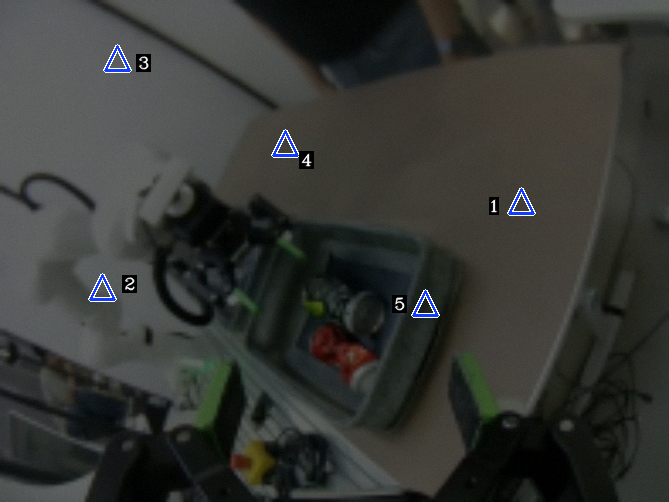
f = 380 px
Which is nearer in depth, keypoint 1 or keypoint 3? Keypoint 1 is closer to the camera.
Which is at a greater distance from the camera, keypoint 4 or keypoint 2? The farther one is keypoint 2.
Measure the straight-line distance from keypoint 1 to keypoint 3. Straight line: 166.3 cm.
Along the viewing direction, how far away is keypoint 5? Approximately 38.5 cm.
